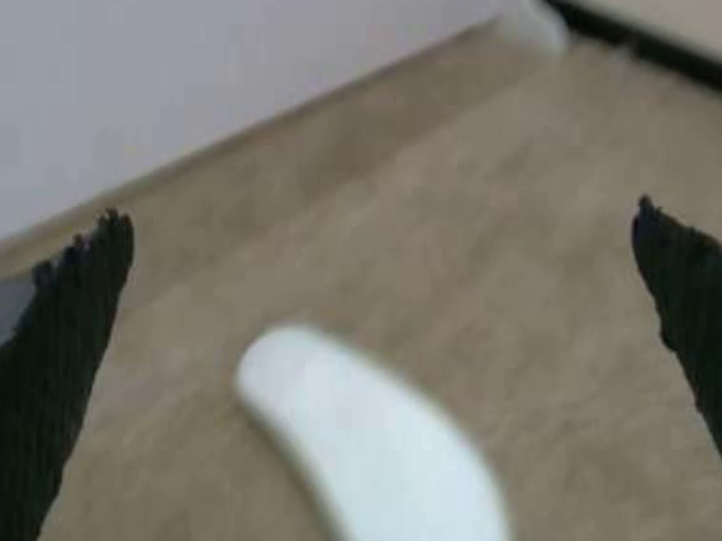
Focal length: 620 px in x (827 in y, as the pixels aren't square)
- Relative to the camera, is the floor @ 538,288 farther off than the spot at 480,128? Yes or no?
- No
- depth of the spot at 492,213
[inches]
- 30.9in
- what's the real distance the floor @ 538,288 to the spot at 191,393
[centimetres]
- 38.3cm
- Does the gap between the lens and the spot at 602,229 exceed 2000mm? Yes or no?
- No
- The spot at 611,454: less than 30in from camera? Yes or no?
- Yes
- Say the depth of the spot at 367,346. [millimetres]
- 606mm
